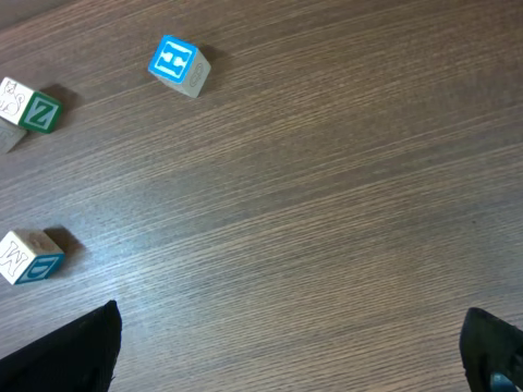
Work out where to send the fingers, relative to themselves, to reach the blue-faced cube at [179, 65].
8.4 centimeters to the left, 5.0 centimeters up, 20.3 centimeters forward.
